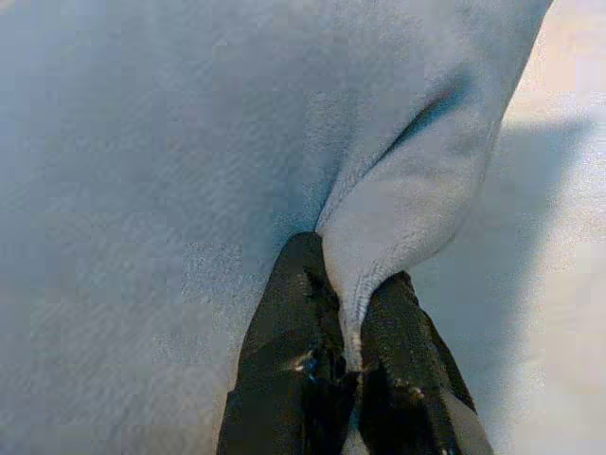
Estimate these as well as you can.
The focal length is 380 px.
Camera distance of the spot at pixel 541,308? Report lengths in cm. Format: JSON
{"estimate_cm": 19.9}
the depth at the spot at pixel 543,246? Report lengths in cm. Format: JSON
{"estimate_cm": 21.8}
Need to know if the spot at pixel 305,331 is further from the camera than the spot at pixel 411,57. Format: JSON
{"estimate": false}
For this image, determine the depth of the spot at pixel 381,87. Report lengths in cm. Format: JSON
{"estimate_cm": 9.4}
So is the spot at pixel 373,176 further from the camera than 13 cm, would you say? Format: JSON
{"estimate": false}
Need depth of the spot at pixel 119,33 from the camera. Report lengths in cm. Format: JSON
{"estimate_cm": 9.3}
